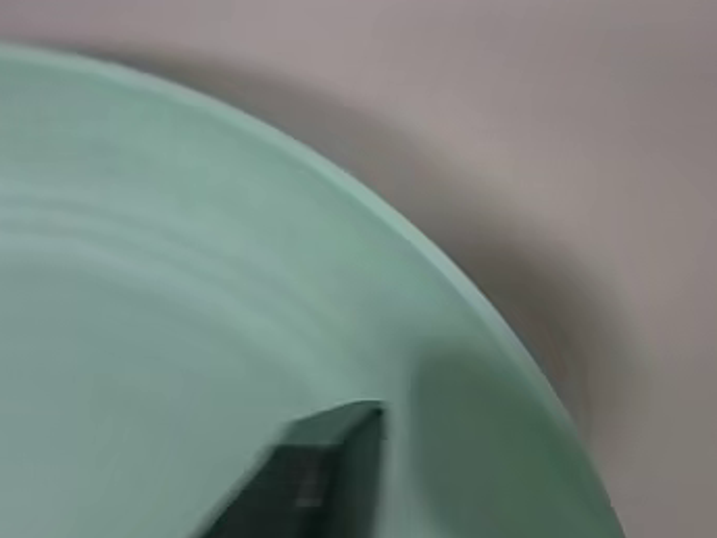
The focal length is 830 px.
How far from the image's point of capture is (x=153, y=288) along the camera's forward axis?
135 millimetres

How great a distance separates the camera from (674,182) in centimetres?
13.4

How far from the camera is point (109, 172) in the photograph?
130 millimetres

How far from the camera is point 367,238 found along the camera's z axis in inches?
4.90

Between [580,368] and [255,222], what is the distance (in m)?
0.06

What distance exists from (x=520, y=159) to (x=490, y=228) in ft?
0.04

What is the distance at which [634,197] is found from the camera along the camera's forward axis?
0.13 m

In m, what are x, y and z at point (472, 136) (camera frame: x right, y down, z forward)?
(0.019, -0.022, 0.137)

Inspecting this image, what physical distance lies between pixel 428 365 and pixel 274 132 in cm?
4.1

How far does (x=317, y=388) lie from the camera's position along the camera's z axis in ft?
0.43

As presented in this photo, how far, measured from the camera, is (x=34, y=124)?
0.425ft

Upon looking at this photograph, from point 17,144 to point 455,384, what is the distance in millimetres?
75

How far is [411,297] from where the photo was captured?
12.4 cm

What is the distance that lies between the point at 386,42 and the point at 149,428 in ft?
0.24

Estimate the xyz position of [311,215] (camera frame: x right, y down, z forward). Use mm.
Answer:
(-7, -8, 126)

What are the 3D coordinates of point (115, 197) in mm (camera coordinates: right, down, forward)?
(-36, -11, 132)

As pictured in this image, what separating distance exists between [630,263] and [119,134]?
8.1cm

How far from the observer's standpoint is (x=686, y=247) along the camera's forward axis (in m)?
0.13
